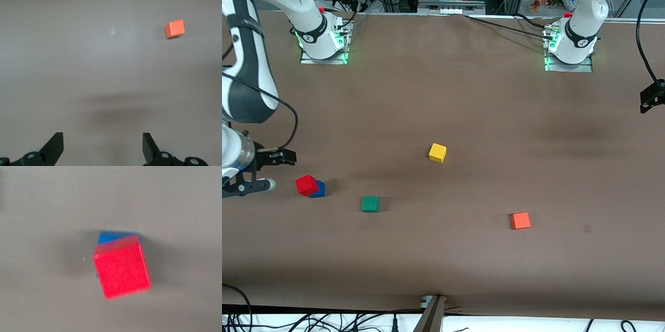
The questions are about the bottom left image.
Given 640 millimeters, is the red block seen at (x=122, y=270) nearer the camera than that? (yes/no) Yes
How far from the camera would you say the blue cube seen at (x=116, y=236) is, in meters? 0.384 meters
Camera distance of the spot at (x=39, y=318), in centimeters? 43.4 centimeters
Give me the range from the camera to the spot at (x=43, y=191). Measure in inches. 15.6 inches
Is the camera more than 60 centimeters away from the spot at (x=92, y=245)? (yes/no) No
